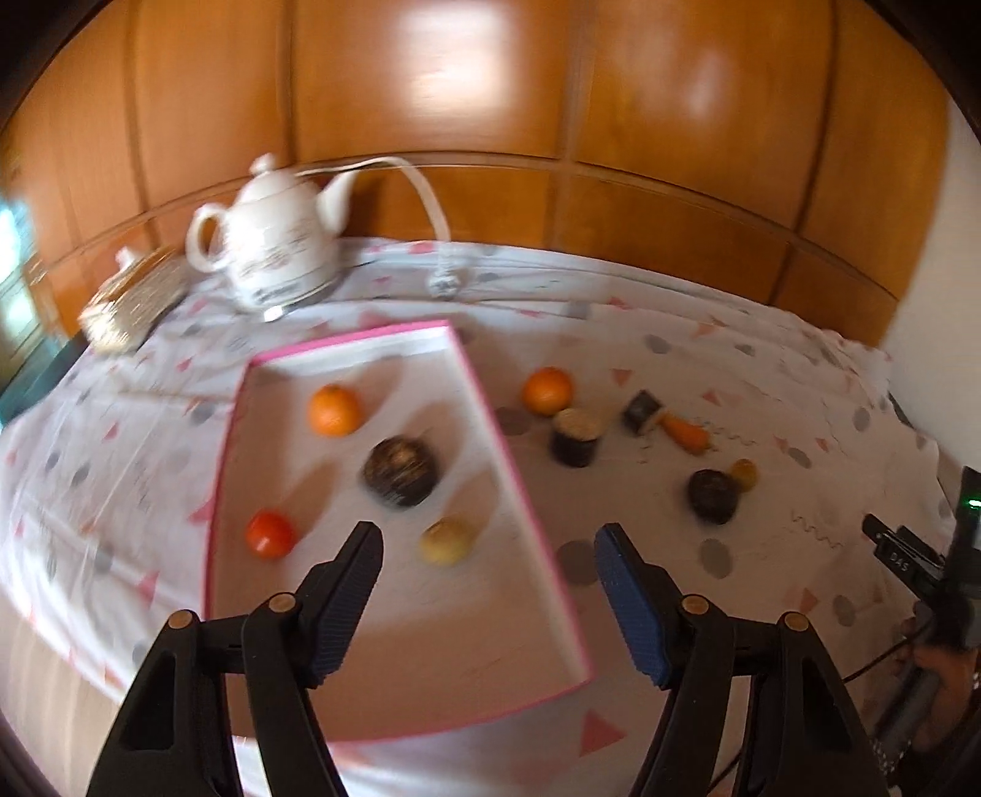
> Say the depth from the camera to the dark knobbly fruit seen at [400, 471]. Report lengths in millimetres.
215
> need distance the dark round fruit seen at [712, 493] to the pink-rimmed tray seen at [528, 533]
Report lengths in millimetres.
137
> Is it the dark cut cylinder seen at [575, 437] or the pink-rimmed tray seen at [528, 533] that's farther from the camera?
dark cut cylinder
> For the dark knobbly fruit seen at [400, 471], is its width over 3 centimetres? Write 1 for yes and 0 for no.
1
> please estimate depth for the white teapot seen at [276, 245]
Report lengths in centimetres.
33.2
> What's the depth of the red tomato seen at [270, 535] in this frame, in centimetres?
18.1
